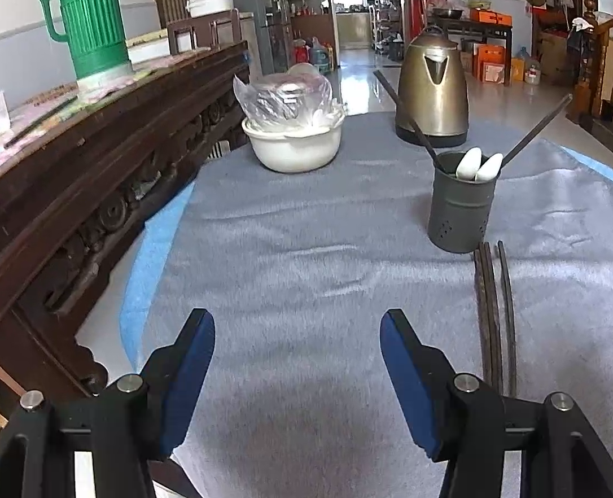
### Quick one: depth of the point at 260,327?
That's 33.3 cm.

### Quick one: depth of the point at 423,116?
That's 59.1 cm.

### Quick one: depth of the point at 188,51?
That's 77.1 cm.

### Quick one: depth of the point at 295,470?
That's 22.4 cm.

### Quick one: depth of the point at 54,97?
That's 65.9 cm.

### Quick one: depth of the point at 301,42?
That's 366.1 cm.

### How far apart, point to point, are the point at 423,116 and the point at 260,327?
That's roughly 49.2 cm.

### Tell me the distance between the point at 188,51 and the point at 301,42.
That's roughly 350.6 cm.

